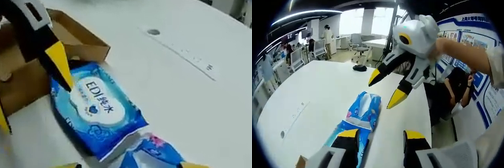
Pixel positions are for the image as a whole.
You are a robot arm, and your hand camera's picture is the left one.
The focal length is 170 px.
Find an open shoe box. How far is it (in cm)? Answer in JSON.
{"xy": [23, 87], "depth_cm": 27.6}
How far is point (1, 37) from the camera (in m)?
0.401
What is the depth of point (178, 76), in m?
0.387
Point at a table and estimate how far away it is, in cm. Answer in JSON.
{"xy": [233, 109], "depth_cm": 32.7}
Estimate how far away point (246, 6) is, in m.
1.897
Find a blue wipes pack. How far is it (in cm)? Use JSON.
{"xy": [112, 133], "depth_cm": 23.8}
